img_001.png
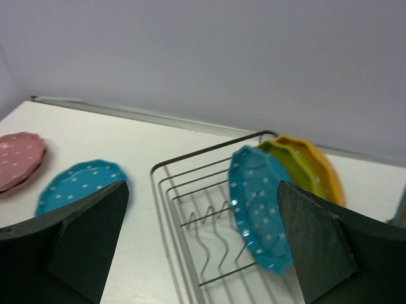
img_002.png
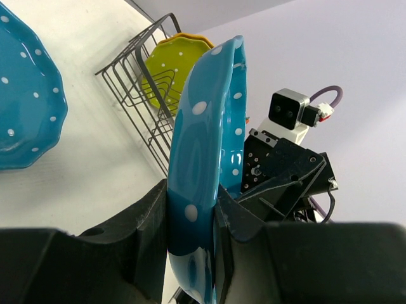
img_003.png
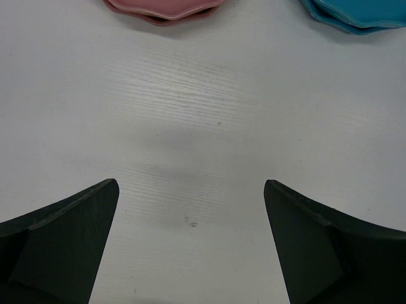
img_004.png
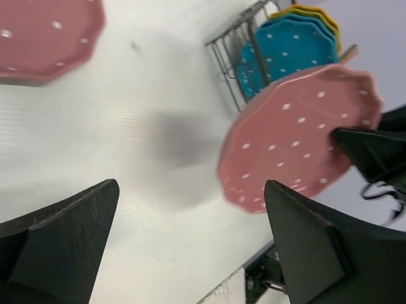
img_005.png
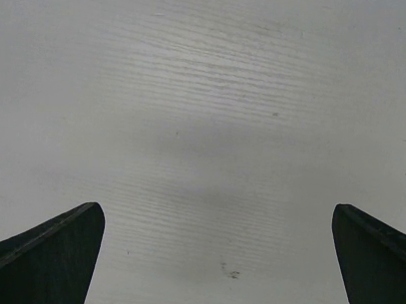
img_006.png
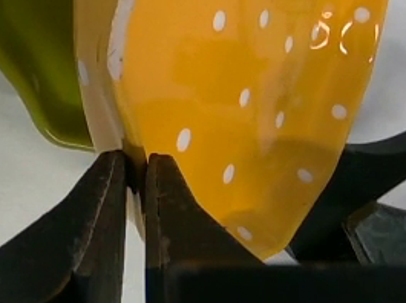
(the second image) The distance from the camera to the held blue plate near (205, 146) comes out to one hundred eight millimetres.
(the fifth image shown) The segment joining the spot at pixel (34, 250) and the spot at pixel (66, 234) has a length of nineteen millimetres.
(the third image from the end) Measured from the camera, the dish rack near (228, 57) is five hundred twenty-three millimetres away.
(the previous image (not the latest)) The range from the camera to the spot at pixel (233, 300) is three hundred six millimetres.
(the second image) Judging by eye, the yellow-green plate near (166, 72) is five hundred fifty-five millimetres from the camera.
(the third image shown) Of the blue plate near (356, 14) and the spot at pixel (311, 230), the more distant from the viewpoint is the blue plate near (356, 14).
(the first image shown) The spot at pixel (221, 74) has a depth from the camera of five hundred sixty millimetres.
